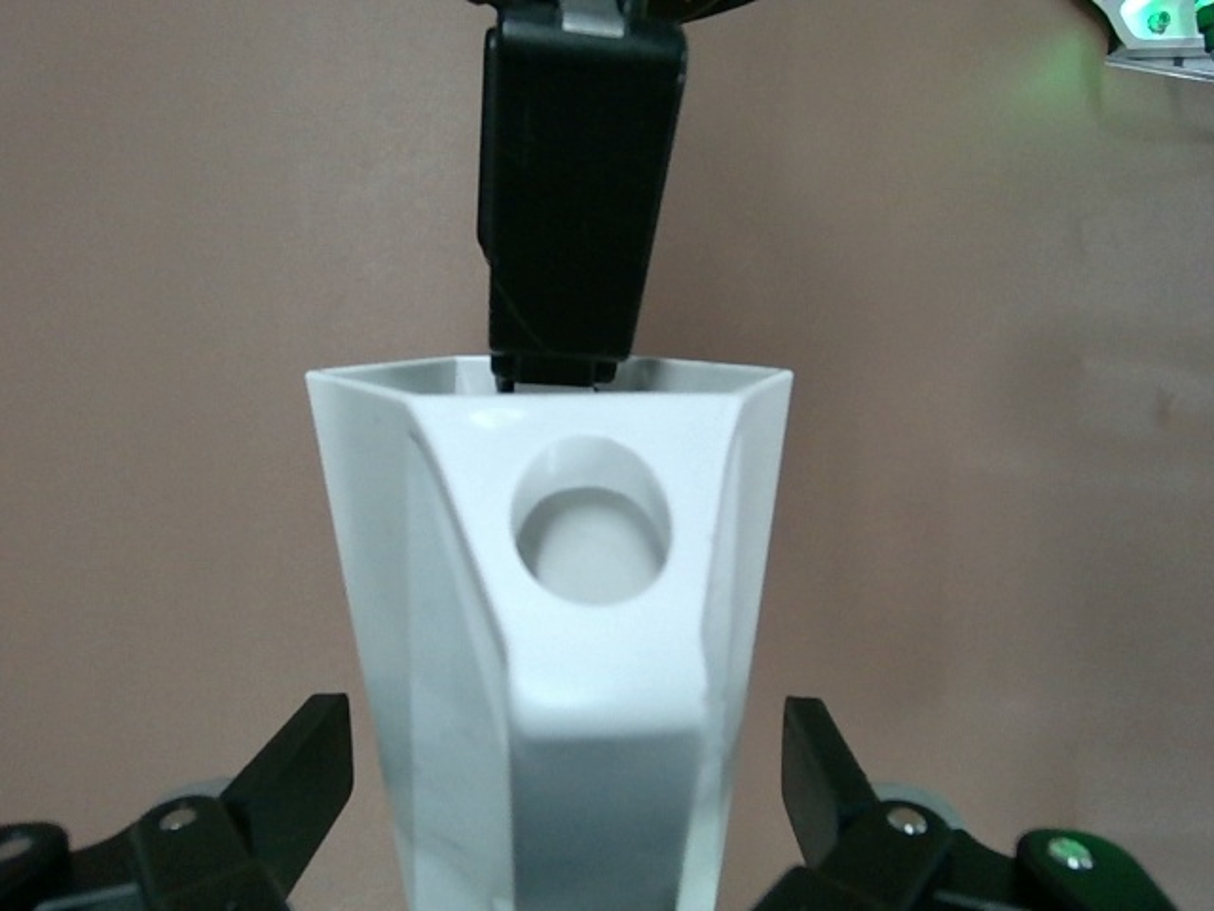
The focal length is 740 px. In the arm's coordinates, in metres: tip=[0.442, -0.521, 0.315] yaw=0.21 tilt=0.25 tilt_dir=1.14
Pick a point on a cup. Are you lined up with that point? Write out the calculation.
Cup: pixel (570, 665)
Going straight down, the gripper lands at: (566, 741)
Error right in the image ≈ -0.004 m
Error up in the image ≈ 0.025 m
Image right, in the arm's axes = (cos(yaw), sin(yaw)) = (cos(0.21), sin(0.21)) = (0.978, 0.208)
Image up, in the arm's axes = (-sin(yaw), cos(yaw)) = (-0.208, 0.978)
Move = error right × image right + error up × image up = -0.004 × (0.978, 0.208) + 0.025 × (-0.208, 0.978) = (-0.009, 0.024) m
New position = tip + move = (0.442, -0.521) + (-0.009, 0.024) = (0.433, -0.497) m
Distance to move = √((-0.009)² + 0.024²) = 0.026 m
Lined up (within 0.02 m)? 0.026 ≥ 0.02, so no
